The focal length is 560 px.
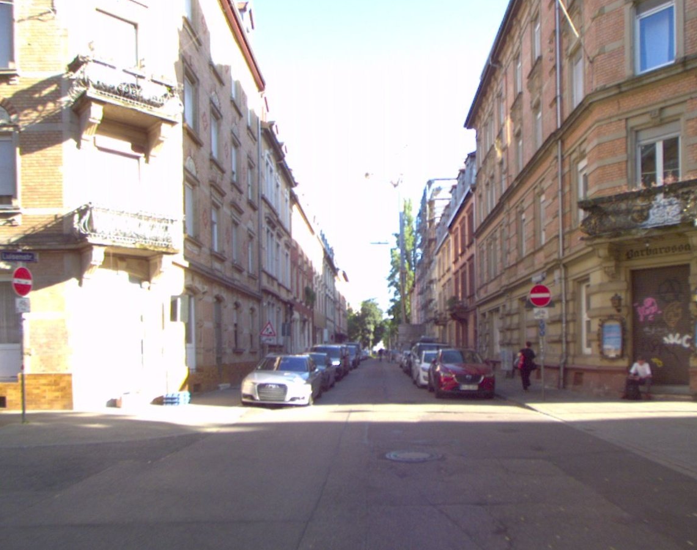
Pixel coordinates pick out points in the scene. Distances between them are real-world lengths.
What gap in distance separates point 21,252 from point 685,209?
16.2 metres

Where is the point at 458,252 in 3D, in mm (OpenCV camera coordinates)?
(8633, -1554, 43368)

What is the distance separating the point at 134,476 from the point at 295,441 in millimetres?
3023

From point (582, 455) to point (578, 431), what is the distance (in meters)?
2.21

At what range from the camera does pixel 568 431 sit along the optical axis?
370 inches

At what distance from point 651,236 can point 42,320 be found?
49.4 ft

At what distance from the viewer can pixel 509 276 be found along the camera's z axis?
83.1 feet

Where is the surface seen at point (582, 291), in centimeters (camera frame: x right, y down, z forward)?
(743, 57, 1729)

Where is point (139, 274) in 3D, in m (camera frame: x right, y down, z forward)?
(-5.40, 0.05, 14.98)

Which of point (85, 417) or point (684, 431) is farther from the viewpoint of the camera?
point (85, 417)

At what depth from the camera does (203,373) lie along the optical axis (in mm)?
18125

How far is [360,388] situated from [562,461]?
15608mm

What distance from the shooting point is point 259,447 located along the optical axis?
9151 mm

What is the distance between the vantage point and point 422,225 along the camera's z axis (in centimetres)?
7060

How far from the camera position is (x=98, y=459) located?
8.45 meters

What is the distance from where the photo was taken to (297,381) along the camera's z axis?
14610 mm

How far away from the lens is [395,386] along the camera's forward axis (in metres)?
21.6

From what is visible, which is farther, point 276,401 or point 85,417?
point 276,401

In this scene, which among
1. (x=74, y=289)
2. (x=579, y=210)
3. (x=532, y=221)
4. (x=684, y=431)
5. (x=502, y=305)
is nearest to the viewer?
(x=684, y=431)

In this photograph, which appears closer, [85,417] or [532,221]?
[85,417]

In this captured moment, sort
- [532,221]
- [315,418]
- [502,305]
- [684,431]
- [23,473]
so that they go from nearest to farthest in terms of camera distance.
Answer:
[23,473], [684,431], [315,418], [532,221], [502,305]

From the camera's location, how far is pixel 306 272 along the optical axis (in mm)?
45276

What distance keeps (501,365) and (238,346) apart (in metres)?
13.1
